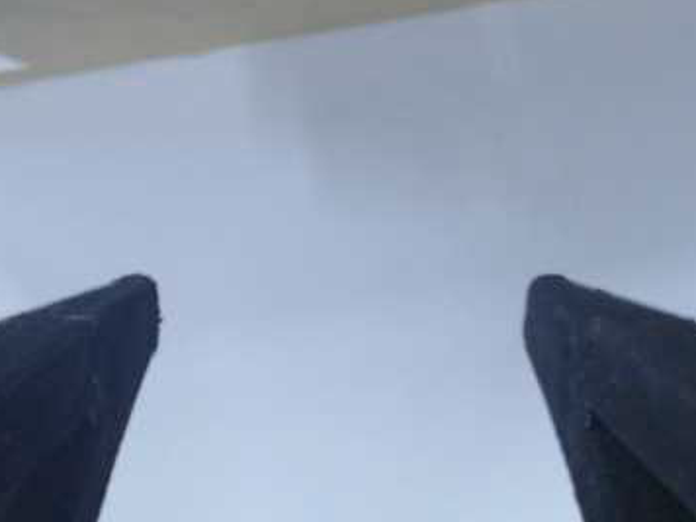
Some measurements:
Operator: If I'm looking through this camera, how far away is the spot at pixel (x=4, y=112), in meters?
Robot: 0.316 meters.
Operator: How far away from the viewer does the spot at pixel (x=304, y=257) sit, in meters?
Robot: 0.312 meters.
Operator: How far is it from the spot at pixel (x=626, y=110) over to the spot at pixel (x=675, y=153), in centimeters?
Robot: 1.6 centimeters.
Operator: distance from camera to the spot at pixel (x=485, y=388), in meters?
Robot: 0.310 meters.
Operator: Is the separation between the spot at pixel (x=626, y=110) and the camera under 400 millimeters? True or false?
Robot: True.
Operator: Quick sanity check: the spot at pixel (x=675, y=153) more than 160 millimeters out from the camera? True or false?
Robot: True.
